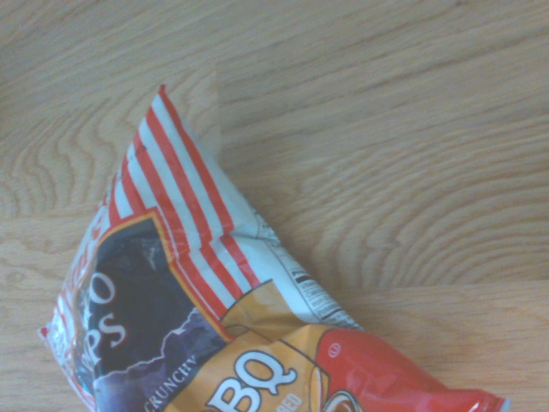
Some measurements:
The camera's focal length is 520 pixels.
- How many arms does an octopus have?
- Eight arms
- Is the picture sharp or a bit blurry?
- It is a bit soft and blurry, with a slightly hazy look.
- What depth would a depth sensor at the camera report for pixel (x=328, y=285)? Round it. Reply in plain English.
- 19 centimetres from the camera.
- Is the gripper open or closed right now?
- I can't tell, because no gripper is visible in the photo.
- nearer the camera? pixel (x=266, y=195) or the chip bag at (x=214, y=343)
Reply in plain English.
- The chip bag at (x=214, y=343) sits closer.
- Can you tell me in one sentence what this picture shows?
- A colorful bag of barbecue-flavored chips with red and white stripes lies on a light wood-grain surface.
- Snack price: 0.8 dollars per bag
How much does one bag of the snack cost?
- 0.8 dollars
- Let me know the depth of pixel (x=283, y=51). Round it. Reply in plain English.
- 21 centimetres from the camera.
